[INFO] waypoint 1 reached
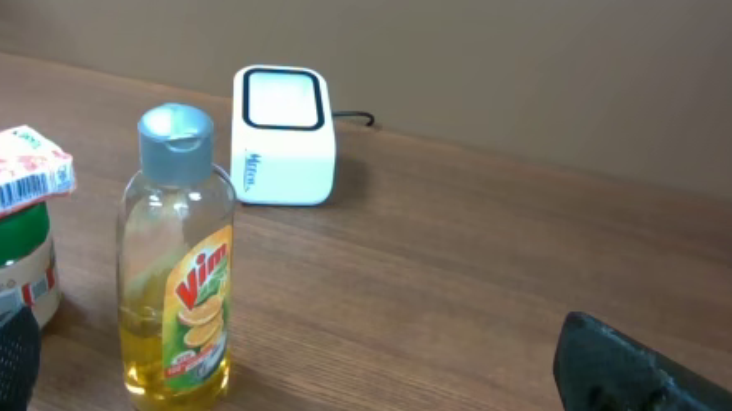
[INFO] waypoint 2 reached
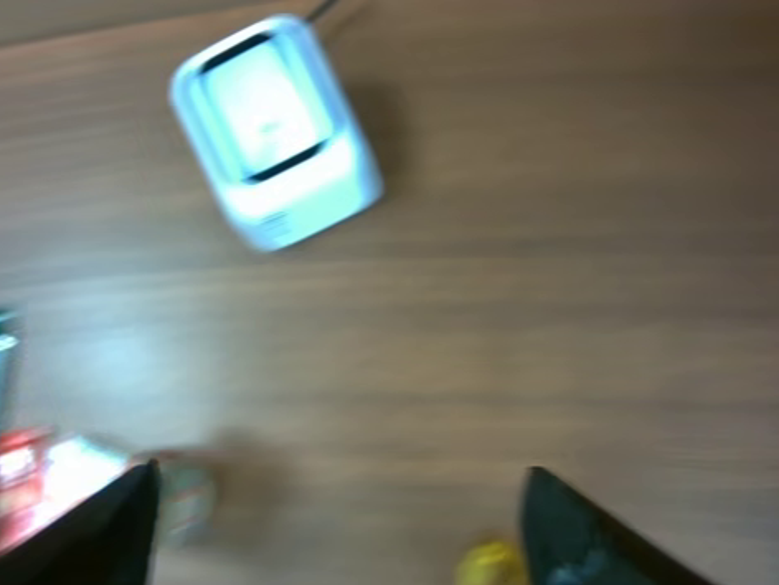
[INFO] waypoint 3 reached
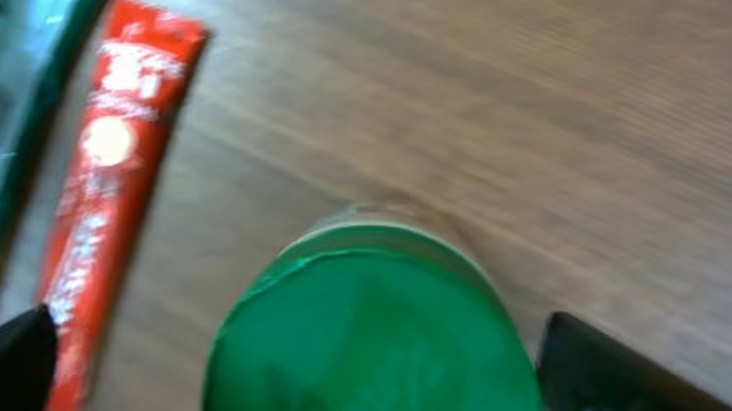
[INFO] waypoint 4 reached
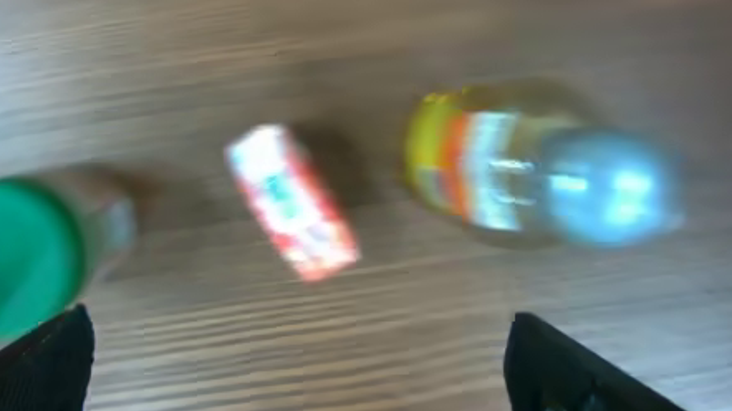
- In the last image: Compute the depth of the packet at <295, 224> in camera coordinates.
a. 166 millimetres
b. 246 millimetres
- b. 246 millimetres
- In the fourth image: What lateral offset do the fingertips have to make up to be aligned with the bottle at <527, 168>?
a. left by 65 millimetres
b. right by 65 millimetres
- b. right by 65 millimetres
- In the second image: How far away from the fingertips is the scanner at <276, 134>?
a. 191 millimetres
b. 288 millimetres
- b. 288 millimetres
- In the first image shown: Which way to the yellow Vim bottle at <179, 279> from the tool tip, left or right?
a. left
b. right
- a. left
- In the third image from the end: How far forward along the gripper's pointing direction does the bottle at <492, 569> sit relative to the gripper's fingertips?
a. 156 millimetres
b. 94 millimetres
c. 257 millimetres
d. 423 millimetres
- a. 156 millimetres
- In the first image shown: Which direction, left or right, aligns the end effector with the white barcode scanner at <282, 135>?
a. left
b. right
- a. left
